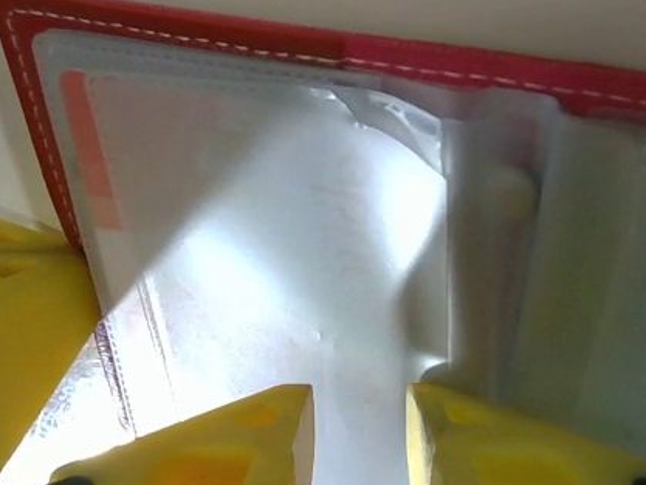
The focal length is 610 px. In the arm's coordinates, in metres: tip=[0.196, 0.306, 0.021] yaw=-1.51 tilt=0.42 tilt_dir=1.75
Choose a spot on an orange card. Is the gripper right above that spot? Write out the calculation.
Orange card: pixel (87, 151)
Where the gripper would land: (376, 392)
Gap right in the picture: about -0.050 m
Gap up in the picture: about 0.034 m
Picture right, in the arm's axes = (cos(yaw), sin(yaw)) = (cos(-1.51), sin(-1.51)) = (0.061, -0.998)
Picture up, in the arm's axes = (-sin(yaw), cos(yaw)) = (0.998, 0.061)
Move = gap right * picture right + gap up * picture up = -0.050 * (0.061, -0.998) + 0.034 * (0.998, 0.061) = (0.031, 0.052) m
Target = tip + move = (0.196, 0.306) + (0.031, 0.052) = (0.227, 0.358) m
Distance to move = sqrt(0.031^2 + 0.052^2) = 0.061 m
Lined up (within 0.02 m)? 0.061 >= 0.02, so no
